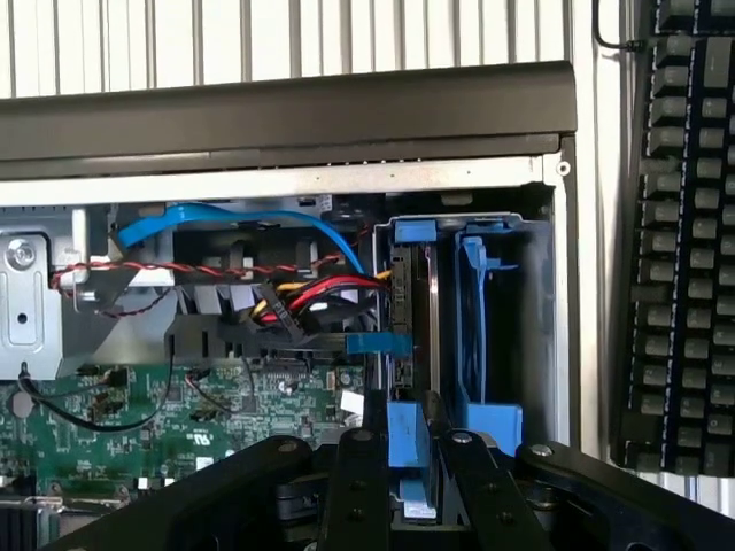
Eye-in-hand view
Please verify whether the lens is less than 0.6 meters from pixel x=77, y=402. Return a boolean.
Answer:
True
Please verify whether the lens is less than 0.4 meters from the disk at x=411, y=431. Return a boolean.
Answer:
True
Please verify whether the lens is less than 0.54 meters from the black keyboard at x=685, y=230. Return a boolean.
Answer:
True
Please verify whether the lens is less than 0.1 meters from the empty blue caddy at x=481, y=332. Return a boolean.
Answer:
False
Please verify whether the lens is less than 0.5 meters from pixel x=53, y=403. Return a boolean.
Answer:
True
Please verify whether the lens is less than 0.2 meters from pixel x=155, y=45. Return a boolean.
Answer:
False
